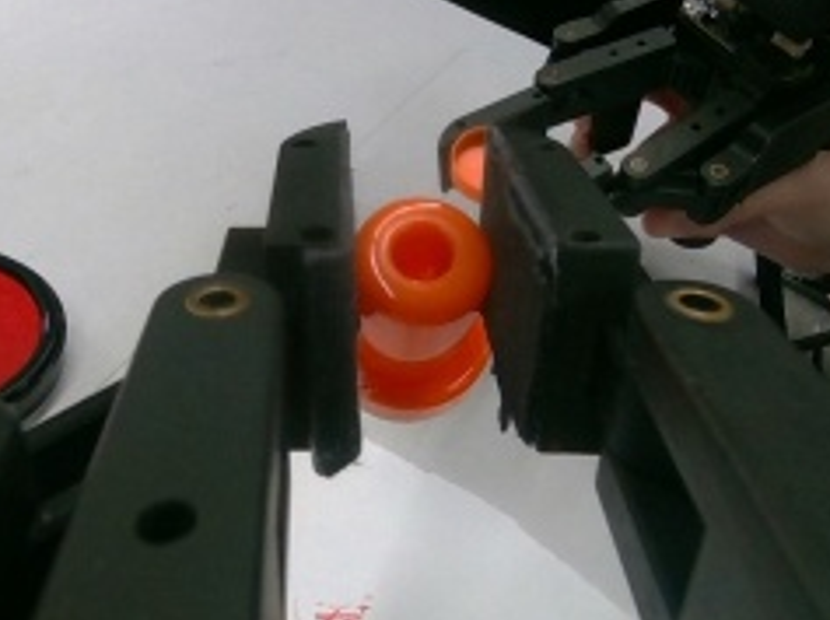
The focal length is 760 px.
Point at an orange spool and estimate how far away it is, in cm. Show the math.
Position in the image: (422, 267)
Edge pixels: (423, 201), (423, 415)
Size in pixels = 415 - 201 = 214 px
Real size ≈ 3.0 cm
Distance from the camera = focal length × real size / size in pixels = 760 × 3.0 / 214 = 10.7 cm
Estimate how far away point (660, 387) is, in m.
0.07
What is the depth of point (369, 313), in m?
0.10
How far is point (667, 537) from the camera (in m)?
0.07
